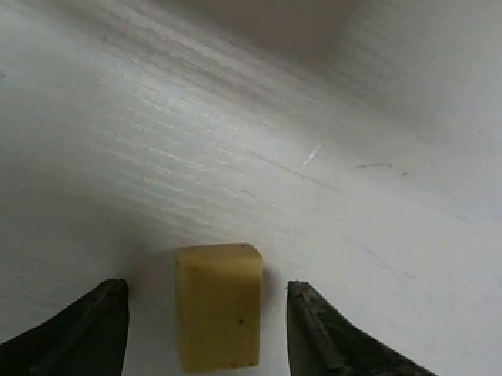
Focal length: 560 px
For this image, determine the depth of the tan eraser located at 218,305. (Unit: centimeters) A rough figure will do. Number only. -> 14
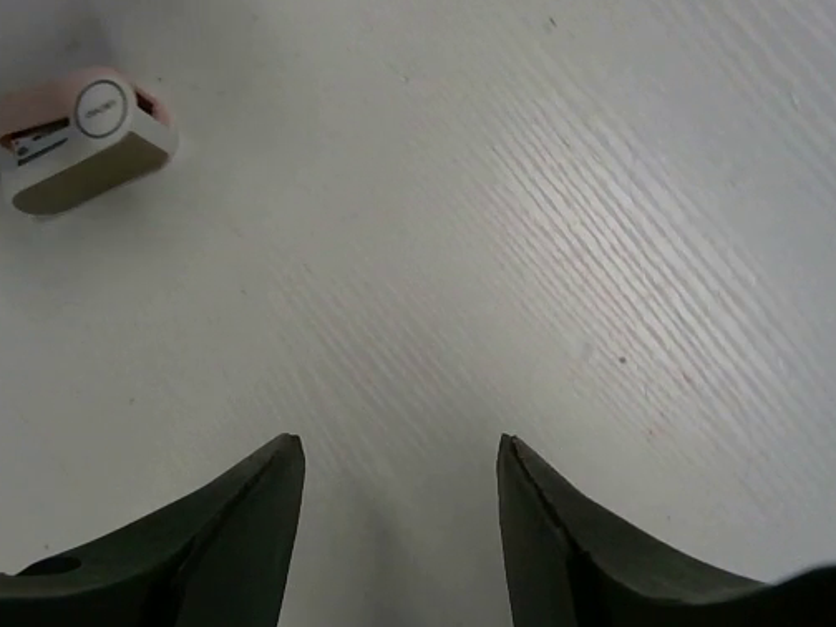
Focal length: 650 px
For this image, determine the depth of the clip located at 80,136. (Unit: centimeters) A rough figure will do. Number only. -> 23
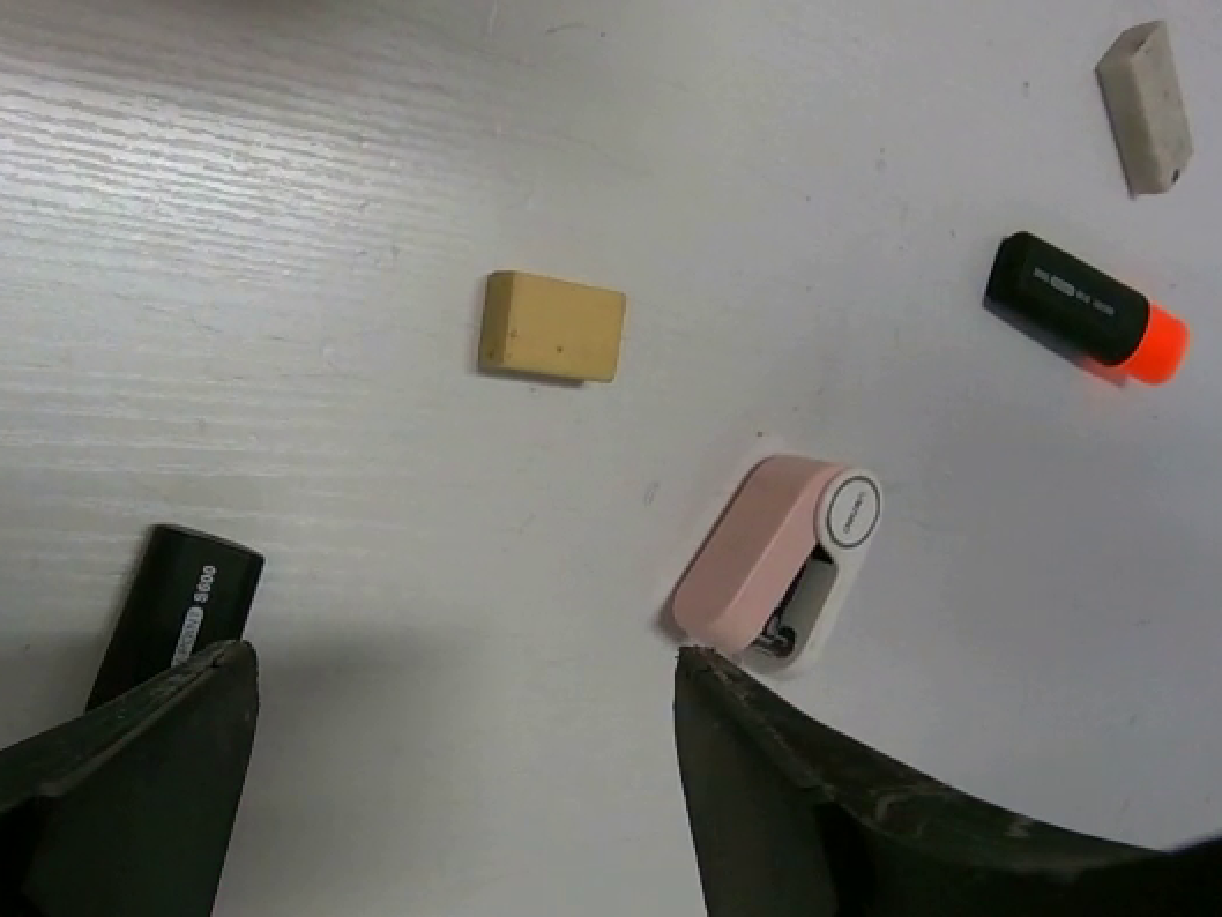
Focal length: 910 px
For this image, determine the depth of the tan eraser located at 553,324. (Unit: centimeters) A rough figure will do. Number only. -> 21
